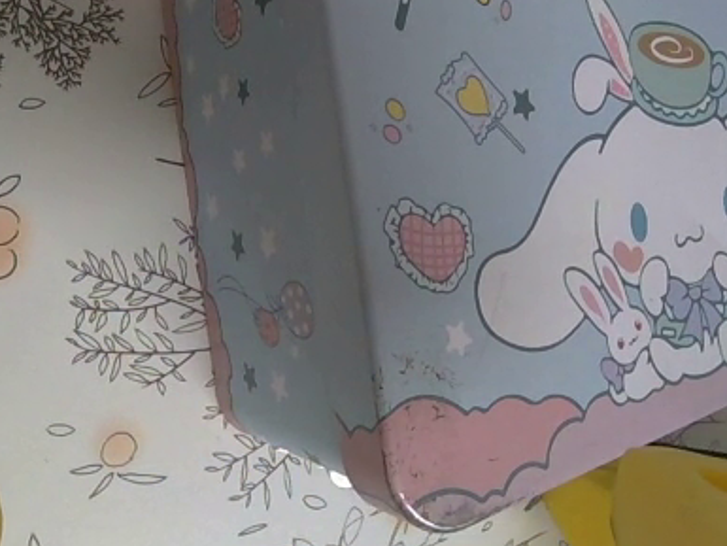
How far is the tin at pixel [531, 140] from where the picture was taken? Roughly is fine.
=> 14cm
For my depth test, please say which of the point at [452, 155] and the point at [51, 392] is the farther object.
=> the point at [51, 392]
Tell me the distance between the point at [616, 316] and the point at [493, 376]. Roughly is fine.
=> 4cm
